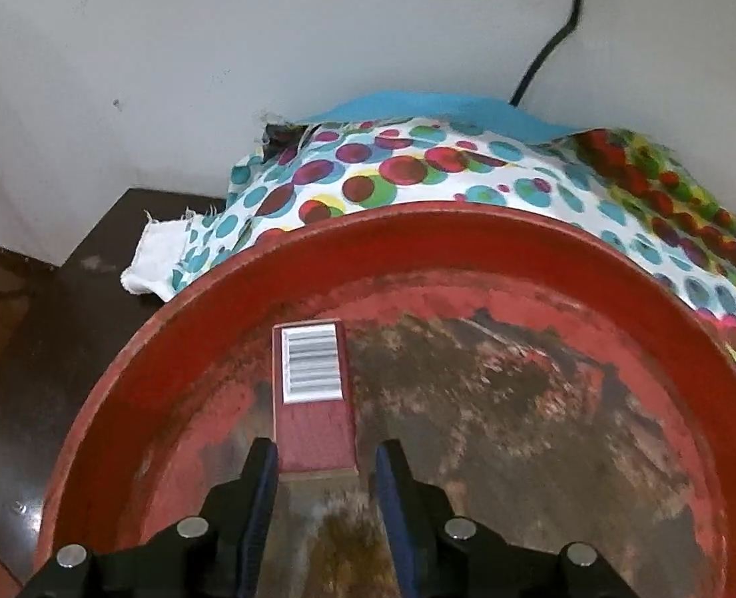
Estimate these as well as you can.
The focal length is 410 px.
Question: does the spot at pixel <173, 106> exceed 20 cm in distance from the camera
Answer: Yes.

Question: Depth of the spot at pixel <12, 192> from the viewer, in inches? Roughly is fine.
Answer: Approximately 26 in.

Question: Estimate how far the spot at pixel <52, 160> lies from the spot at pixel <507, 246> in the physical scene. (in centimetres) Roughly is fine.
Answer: 74 cm or so.

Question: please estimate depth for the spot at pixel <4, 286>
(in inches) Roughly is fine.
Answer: Estimated at 37 in.

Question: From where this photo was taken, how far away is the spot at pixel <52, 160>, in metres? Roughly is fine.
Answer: Somewhere near 0.53 m.

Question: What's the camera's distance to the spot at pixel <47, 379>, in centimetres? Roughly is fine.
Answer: Estimated at 33 cm.

